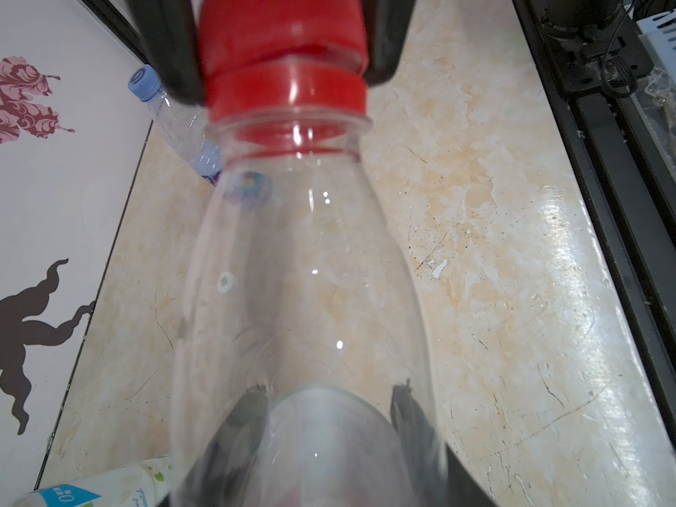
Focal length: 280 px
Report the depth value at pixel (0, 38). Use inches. 16.7 inches
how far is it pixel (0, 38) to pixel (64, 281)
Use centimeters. 38.9 centimeters
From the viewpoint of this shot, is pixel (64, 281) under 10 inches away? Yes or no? No
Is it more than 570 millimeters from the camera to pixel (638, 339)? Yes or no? No
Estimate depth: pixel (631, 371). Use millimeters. 230 millimeters
